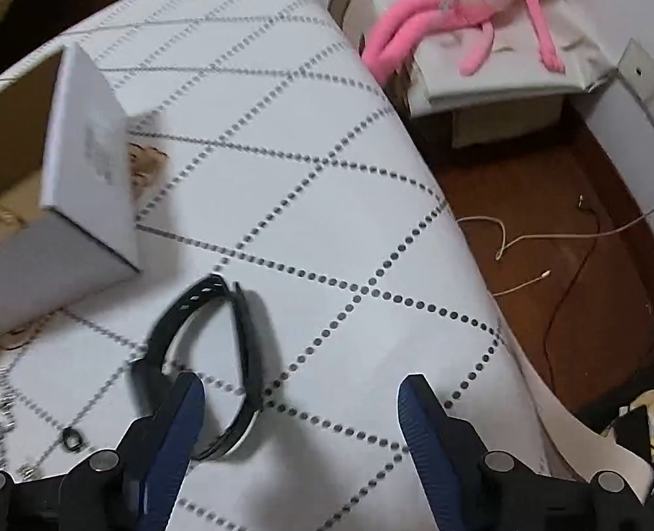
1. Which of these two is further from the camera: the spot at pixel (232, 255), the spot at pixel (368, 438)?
The spot at pixel (232, 255)
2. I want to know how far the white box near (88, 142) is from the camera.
6 inches
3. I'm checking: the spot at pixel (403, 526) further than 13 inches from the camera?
No
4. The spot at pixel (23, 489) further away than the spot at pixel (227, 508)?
No
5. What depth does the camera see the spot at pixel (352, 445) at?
6 inches
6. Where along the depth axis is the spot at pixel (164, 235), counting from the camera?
8 inches
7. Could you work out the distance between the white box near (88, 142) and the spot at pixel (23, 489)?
6 inches
